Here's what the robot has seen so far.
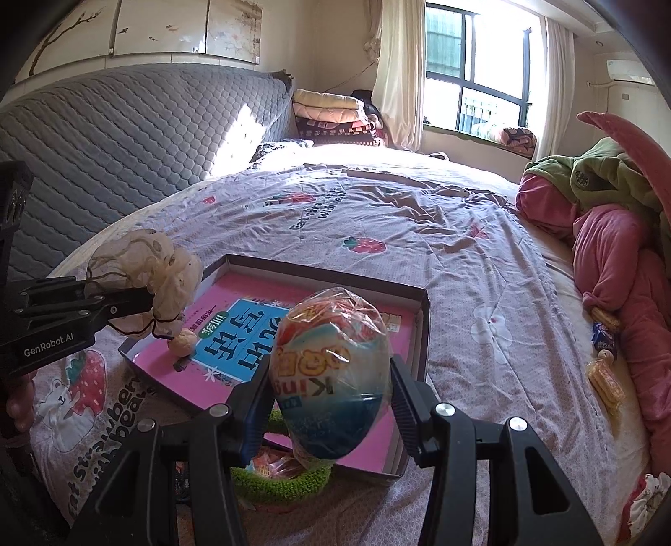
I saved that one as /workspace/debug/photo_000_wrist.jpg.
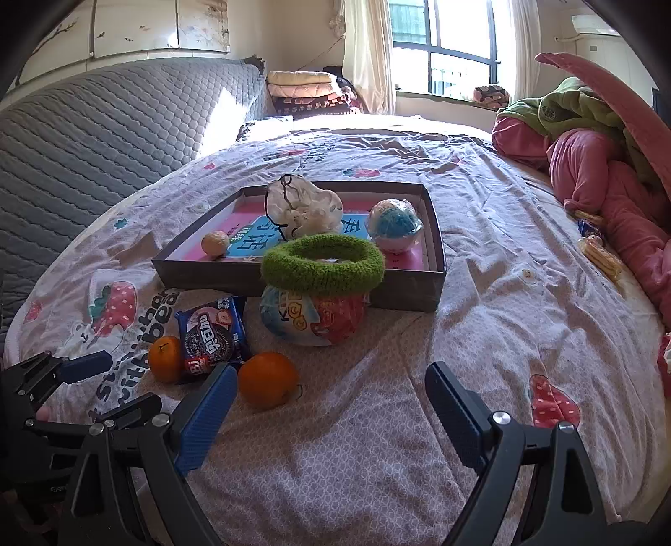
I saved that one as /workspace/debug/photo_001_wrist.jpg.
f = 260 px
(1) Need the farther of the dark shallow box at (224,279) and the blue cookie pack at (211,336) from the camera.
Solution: dark shallow box
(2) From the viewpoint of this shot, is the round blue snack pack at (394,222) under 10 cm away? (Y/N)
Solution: N
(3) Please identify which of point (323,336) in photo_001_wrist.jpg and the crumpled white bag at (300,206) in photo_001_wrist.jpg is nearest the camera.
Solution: point (323,336) in photo_001_wrist.jpg
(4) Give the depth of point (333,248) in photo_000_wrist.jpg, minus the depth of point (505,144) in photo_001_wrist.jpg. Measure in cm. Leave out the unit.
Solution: -20.4
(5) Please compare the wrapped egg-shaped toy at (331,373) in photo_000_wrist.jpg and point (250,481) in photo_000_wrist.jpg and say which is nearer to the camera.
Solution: wrapped egg-shaped toy at (331,373) in photo_000_wrist.jpg
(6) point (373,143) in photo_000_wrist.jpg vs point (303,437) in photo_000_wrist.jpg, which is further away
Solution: point (373,143) in photo_000_wrist.jpg
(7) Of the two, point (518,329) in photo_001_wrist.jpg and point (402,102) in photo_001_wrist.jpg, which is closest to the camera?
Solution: point (518,329) in photo_001_wrist.jpg
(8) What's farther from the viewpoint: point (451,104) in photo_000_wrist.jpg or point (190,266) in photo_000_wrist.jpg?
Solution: point (451,104) in photo_000_wrist.jpg
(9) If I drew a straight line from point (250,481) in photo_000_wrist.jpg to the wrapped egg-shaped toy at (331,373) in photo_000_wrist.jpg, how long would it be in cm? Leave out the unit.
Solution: 9.1
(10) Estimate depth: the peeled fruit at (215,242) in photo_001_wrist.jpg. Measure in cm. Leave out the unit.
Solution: 26.9
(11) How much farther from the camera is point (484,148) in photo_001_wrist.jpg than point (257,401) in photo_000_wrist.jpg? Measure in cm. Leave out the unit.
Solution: 56.1
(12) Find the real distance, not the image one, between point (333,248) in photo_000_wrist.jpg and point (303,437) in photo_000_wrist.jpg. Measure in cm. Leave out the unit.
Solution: 37.7
